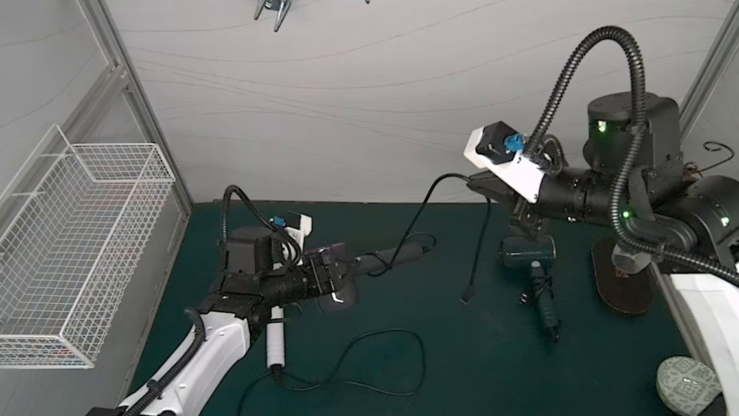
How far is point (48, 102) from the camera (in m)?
0.775
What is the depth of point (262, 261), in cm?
67.9
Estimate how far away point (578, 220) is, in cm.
47.9
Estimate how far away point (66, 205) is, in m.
0.768
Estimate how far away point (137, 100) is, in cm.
99.3
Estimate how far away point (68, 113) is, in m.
0.831
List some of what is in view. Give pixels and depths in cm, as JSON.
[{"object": "grey dryer black cord", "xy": [555, 394], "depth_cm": 91.7}, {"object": "green hair dryer", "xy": [553, 317], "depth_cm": 99.1}]
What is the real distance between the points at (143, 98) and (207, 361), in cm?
73.0
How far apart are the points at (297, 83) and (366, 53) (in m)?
0.173
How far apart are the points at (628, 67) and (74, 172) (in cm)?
83.1
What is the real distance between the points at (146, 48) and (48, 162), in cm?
33.8
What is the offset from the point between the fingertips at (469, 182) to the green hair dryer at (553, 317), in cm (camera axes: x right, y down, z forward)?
23.7, 22.4, 40.6
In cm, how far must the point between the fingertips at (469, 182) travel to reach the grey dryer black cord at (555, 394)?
53.9
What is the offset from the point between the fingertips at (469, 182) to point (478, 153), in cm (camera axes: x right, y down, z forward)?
-1.0, -1.1, -12.0
